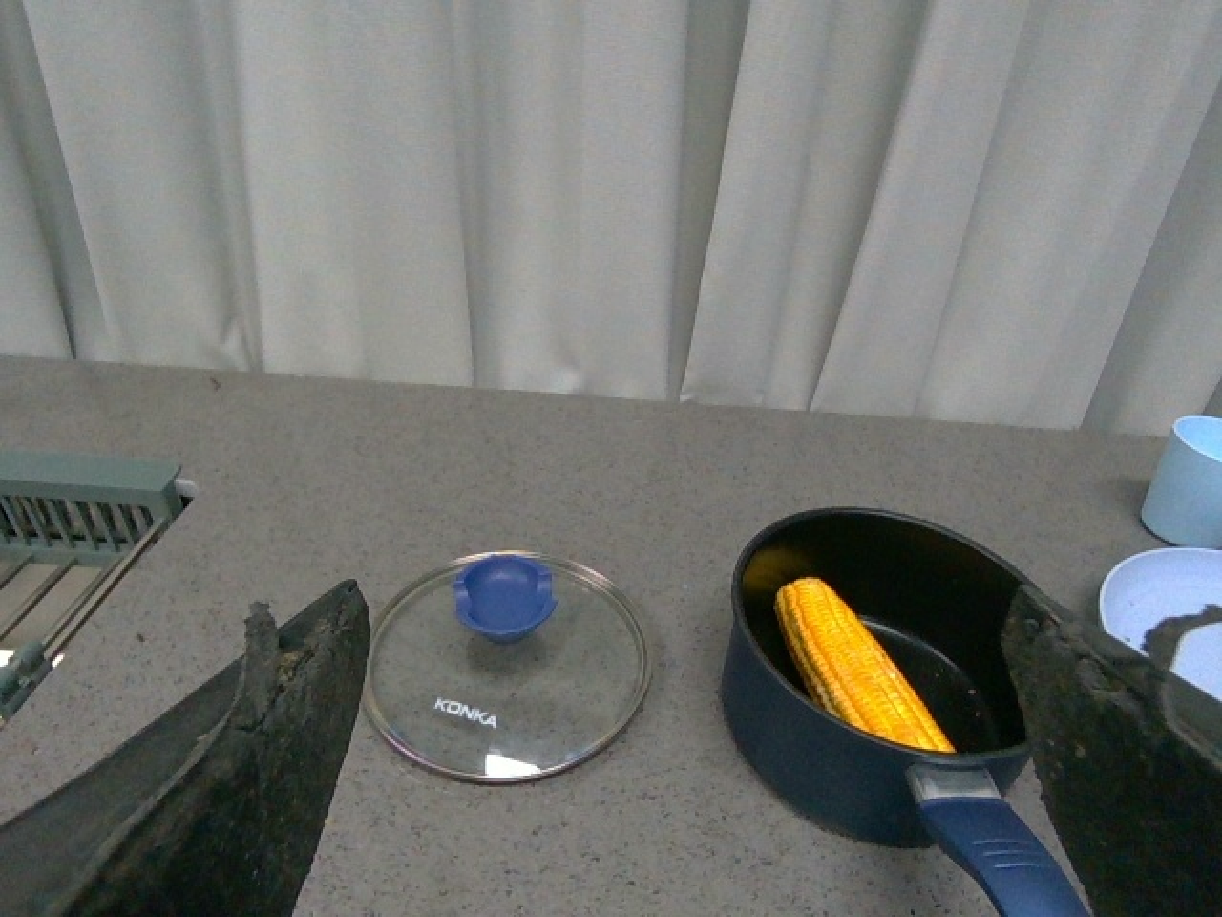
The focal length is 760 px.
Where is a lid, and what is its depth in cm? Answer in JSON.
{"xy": [510, 658], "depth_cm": 44.8}
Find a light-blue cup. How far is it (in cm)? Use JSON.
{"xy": [1180, 511], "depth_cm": 57.4}
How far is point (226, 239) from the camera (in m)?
0.673
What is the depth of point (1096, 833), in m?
0.081
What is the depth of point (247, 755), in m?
0.070
